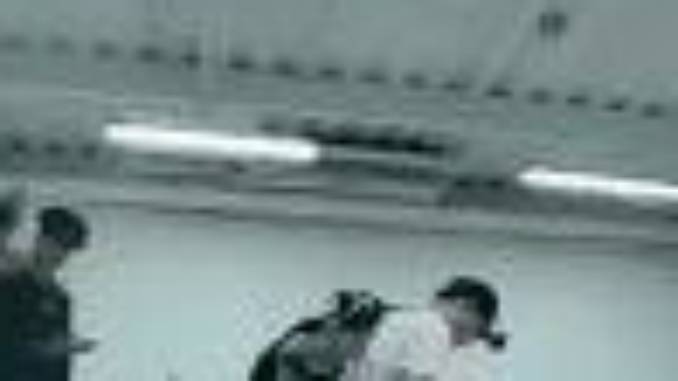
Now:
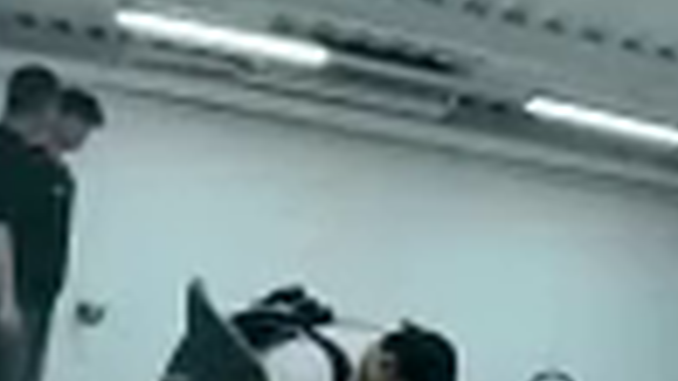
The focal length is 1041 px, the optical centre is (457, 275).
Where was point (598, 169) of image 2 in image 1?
[599, 233]
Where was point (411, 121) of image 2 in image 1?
[407, 206]
